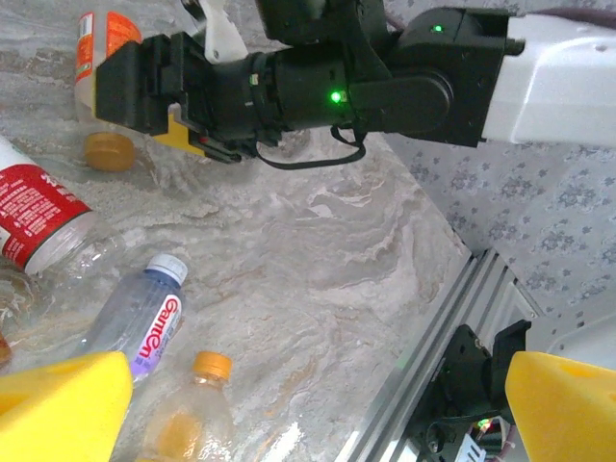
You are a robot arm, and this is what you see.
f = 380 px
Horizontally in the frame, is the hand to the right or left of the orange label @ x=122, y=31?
Right
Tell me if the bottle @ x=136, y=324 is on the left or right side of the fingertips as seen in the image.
Left
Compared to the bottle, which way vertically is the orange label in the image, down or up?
Up
